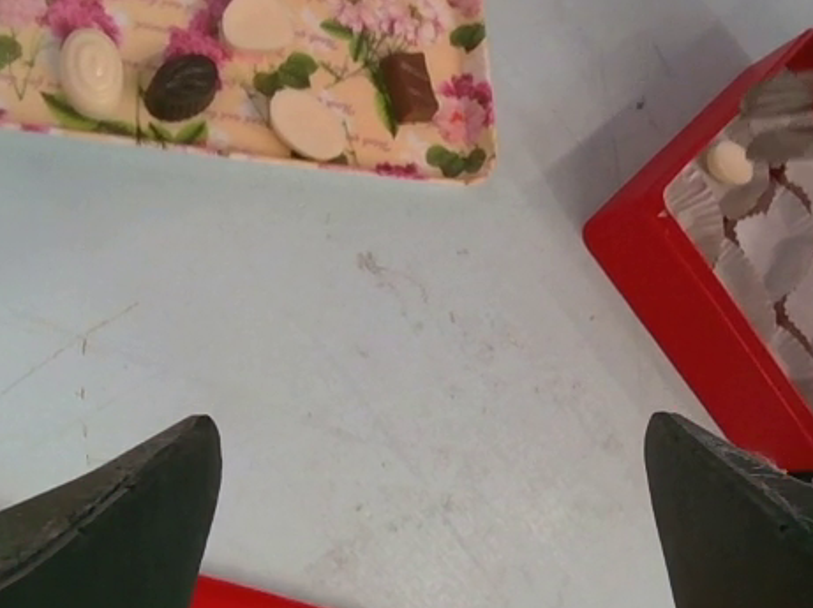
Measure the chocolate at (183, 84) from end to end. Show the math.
Actual span ≈ 3.3 cm
Edge pixels: (166, 120), (199, 55)
Span in the image = √((199 − 166)² + (120 − 55)²) = 73 px
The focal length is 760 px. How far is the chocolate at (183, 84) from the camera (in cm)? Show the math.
Distance from the camera = focal length × actual span / span in the image = 760 × 3.3 / 73 = 34.4 cm
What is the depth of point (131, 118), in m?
0.338
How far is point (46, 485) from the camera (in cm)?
29.6
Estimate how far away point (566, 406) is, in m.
0.424
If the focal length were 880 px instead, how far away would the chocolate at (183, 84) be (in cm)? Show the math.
Distance from the camera = focal length × actual span / span in the image = 880 × 3.3 / 73 = 39.8 cm
